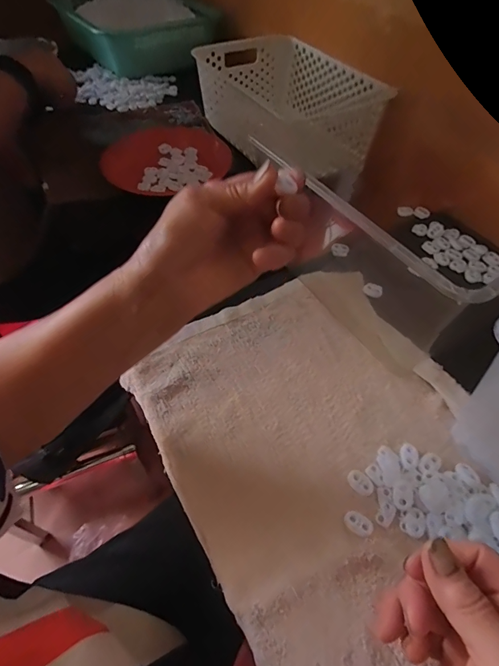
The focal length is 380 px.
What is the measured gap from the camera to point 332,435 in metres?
0.35

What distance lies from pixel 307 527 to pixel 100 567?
0.818 feet

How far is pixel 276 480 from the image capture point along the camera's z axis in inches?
12.66

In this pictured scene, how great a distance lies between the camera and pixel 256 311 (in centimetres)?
43.4

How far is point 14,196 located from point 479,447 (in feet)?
2.40

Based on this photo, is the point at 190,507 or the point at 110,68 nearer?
the point at 190,507

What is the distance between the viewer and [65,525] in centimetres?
98.2

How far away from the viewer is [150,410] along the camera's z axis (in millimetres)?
357

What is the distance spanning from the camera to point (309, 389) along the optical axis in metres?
0.37

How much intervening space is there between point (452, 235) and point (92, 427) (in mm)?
696

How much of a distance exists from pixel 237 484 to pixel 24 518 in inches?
31.90

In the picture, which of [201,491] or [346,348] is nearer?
[201,491]

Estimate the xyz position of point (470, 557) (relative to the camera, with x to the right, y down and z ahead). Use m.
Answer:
(0.130, 0.132, 0.223)

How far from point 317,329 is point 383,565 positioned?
22.4 centimetres

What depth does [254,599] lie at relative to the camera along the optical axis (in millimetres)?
270

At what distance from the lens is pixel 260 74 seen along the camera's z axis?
0.72 m

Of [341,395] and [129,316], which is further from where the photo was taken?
[341,395]

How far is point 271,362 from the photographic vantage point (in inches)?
15.37

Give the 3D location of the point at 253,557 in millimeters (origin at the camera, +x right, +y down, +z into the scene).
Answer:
(3, 171, 289)

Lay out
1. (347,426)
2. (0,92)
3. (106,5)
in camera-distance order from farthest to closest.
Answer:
(106,5), (0,92), (347,426)

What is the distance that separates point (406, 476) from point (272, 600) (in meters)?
0.14

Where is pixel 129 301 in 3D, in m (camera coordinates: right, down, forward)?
(-0.079, -0.021, 0.252)

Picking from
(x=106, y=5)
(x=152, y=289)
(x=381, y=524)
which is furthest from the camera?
(x=106, y=5)
